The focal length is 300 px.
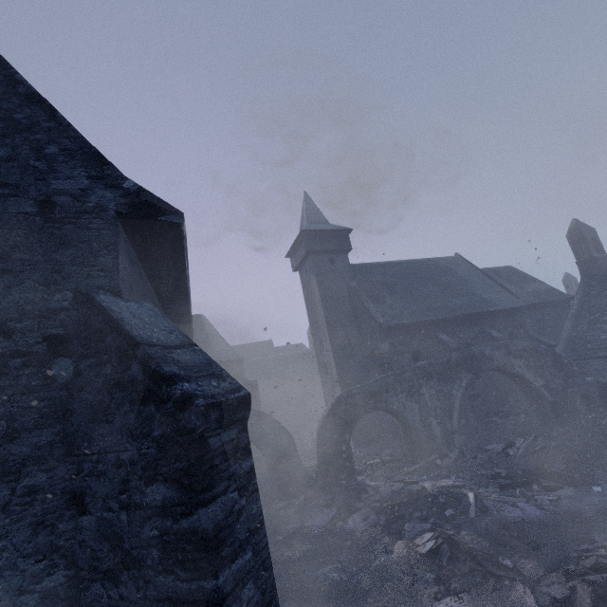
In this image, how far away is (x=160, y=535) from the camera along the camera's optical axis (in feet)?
7.32

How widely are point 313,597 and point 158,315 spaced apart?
7.37 meters

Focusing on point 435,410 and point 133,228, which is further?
point 435,410

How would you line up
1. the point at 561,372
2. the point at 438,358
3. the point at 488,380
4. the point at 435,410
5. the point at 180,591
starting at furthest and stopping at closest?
1. the point at 488,380
2. the point at 561,372
3. the point at 438,358
4. the point at 435,410
5. the point at 180,591

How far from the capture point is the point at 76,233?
10.5 feet

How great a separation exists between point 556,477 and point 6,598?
44.2 feet

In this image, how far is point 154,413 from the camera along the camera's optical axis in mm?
2369

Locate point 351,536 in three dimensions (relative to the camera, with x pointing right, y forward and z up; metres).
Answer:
(1.42, 9.00, -6.90)

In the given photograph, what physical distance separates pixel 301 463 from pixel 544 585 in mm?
9296

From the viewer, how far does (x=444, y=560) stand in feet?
22.5

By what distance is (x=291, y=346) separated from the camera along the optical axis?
60.0 m

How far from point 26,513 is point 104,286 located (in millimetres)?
2021

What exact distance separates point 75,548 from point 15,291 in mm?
2351

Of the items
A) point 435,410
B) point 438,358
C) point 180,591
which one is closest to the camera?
point 180,591

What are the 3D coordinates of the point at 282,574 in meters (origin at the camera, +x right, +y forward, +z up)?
(-0.54, 7.68, -6.86)

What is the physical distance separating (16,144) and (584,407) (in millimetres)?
24726

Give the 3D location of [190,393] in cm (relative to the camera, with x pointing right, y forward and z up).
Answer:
(-85, 229, -68)

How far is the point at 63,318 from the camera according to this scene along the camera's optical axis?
2961mm

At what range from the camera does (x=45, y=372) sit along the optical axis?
2801 millimetres

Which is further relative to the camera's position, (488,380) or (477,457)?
(488,380)

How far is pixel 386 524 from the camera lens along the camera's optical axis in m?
9.28

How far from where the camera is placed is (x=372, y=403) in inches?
545

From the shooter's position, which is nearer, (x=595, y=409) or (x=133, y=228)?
(x=133, y=228)
